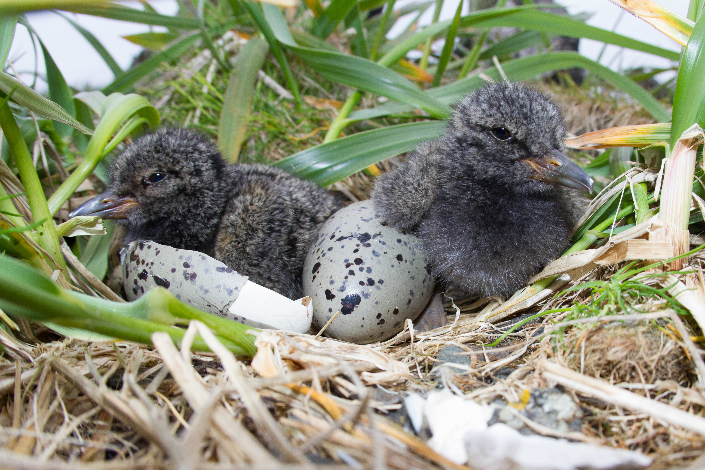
Q: I'm about to grab the speckled egg at <365, 275>. How wide is it?
(A) 11 mm (B) 76 mm (C) 40 mm (D) 21 mm
A: C
Q: What is the maximum extent of the broken eggshell half at <211, 287>?
(A) 28 mm (B) 238 mm (C) 116 mm (D) 57 mm
A: D
Q: I'd like to know the width of the green flax leaf at <358, 151>.
A: 13 mm
Q: If I'm looking through this camera, how far away is the speckled egg at <365, 275>?
(A) 222 mm (B) 153 mm (C) 324 mm (D) 473 mm
A: B
Q: How far away from the viewer does the broken eggshell half at <211, 287> sit?
(A) 100 mm (B) 222 mm (C) 67 mm (D) 149 mm
A: D
